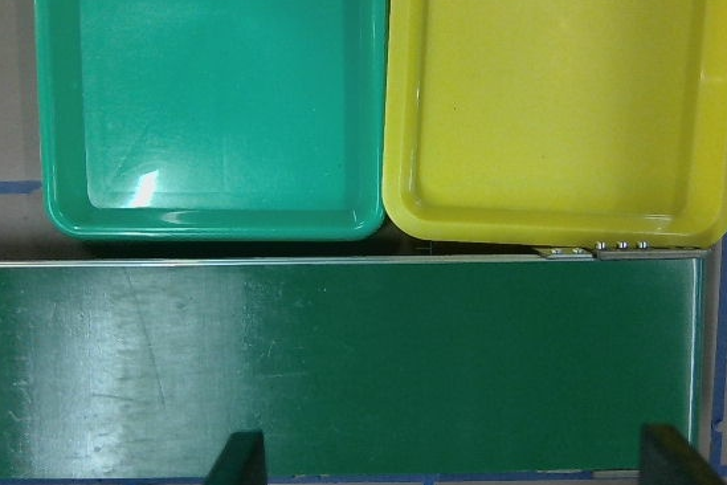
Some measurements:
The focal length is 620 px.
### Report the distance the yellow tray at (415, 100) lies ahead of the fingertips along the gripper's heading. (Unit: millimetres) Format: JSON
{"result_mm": 318}

